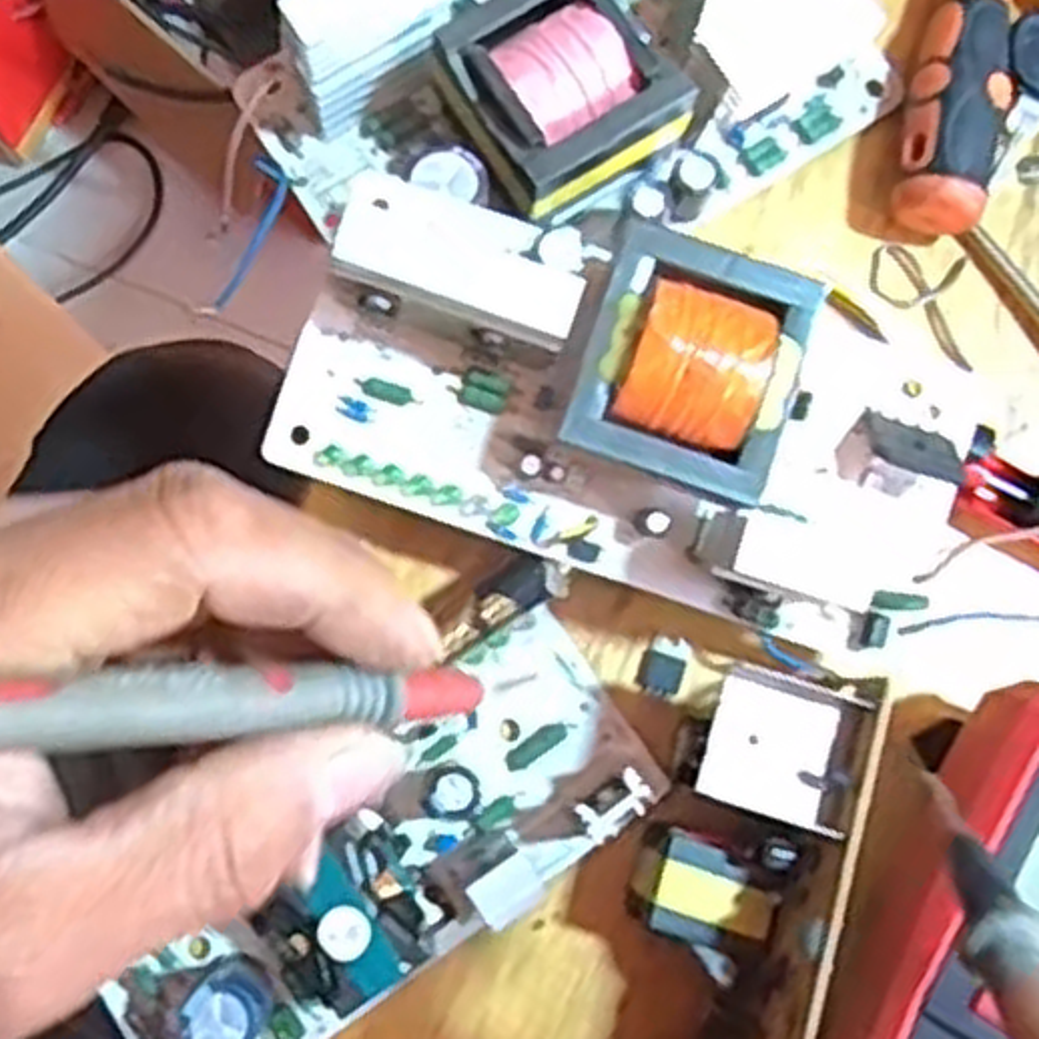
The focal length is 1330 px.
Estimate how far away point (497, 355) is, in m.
0.290
